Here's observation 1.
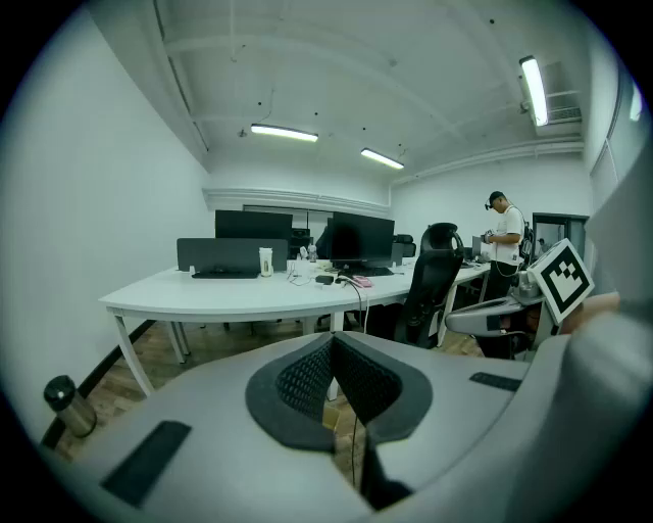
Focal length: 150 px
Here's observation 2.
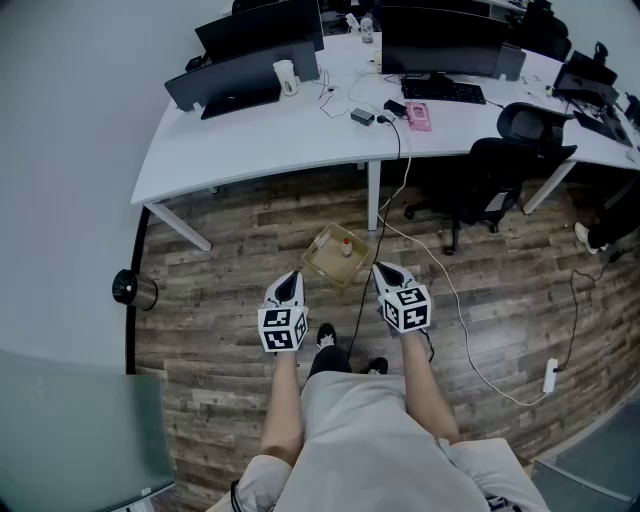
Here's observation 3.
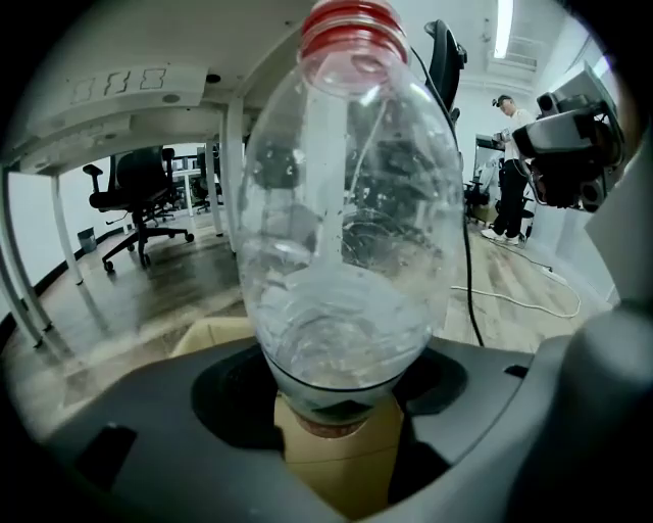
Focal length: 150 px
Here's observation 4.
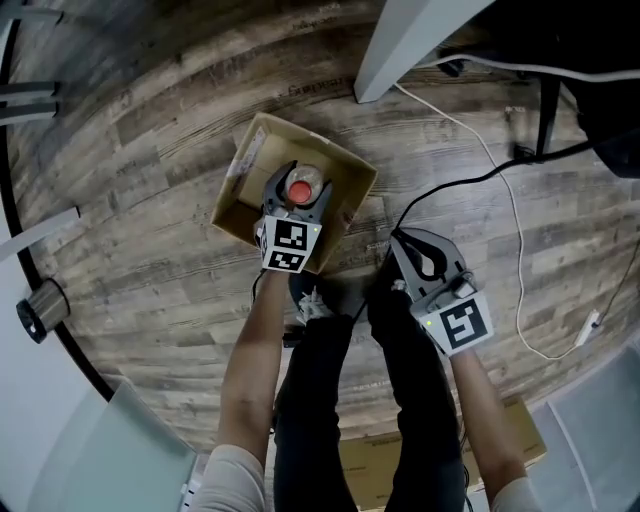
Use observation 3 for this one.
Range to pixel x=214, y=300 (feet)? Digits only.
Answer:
1.4
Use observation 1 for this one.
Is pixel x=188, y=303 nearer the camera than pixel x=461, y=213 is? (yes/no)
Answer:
yes
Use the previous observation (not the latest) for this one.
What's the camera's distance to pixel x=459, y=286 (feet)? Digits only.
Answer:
1.6
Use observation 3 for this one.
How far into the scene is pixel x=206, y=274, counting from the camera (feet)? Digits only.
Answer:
1.8
